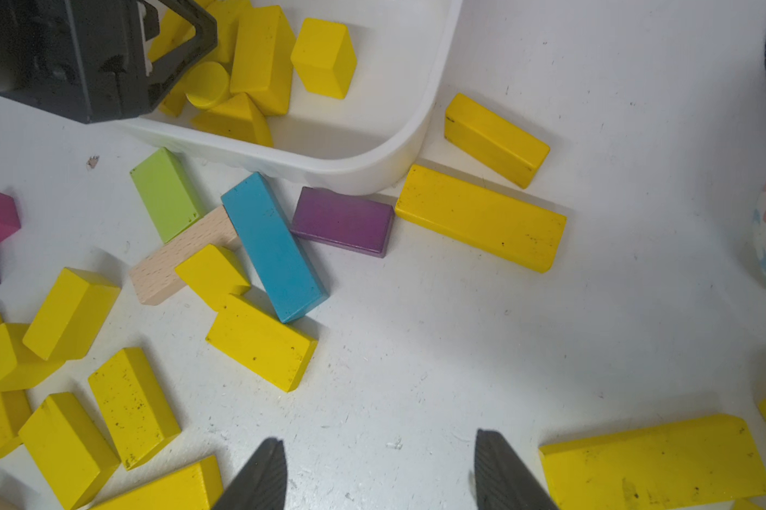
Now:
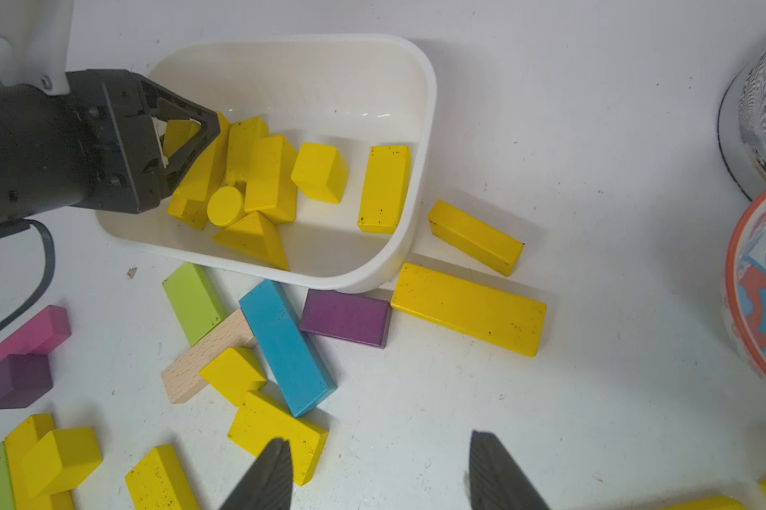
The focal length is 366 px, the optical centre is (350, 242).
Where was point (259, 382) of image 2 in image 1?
[242, 286]
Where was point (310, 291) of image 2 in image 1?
[303, 190]
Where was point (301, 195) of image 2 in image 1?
[298, 84]
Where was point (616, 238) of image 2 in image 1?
[644, 154]
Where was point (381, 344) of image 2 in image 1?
[381, 252]
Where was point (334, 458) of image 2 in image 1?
[323, 367]
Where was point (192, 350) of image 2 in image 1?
[165, 248]
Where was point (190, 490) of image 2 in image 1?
[162, 395]
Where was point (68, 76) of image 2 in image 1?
moved
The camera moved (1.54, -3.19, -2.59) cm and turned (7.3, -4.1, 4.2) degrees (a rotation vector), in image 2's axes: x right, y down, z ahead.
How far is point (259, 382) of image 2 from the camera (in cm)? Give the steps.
Same point in image 1: (242, 286)
Lens distortion: small, but non-square pixels can throw off triangulation
Estimated depth ~ 25.5 cm
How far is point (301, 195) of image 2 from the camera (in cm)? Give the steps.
Same point in image 1: (298, 84)
Lens distortion: small, but non-square pixels can throw off triangulation
Estimated depth ~ 29.8 cm
